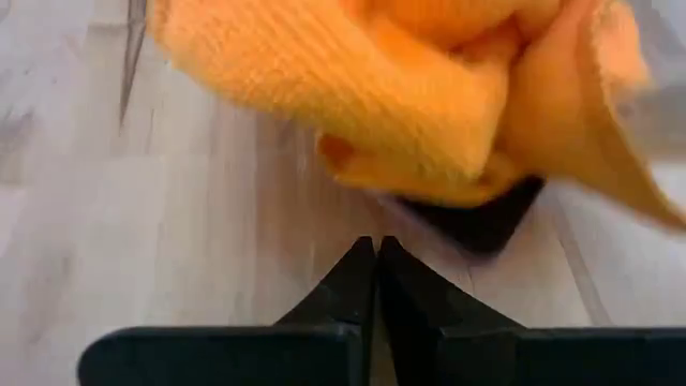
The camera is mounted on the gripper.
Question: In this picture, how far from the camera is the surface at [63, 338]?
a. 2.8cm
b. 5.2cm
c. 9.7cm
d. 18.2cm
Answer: c

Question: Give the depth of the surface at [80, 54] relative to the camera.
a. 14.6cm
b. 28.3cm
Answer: a

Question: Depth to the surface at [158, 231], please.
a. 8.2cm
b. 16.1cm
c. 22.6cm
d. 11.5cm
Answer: d

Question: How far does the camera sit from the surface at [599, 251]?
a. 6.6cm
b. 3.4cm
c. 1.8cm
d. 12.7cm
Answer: d

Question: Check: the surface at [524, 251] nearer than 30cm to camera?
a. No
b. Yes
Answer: b

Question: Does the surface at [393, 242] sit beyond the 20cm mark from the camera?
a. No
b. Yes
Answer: a

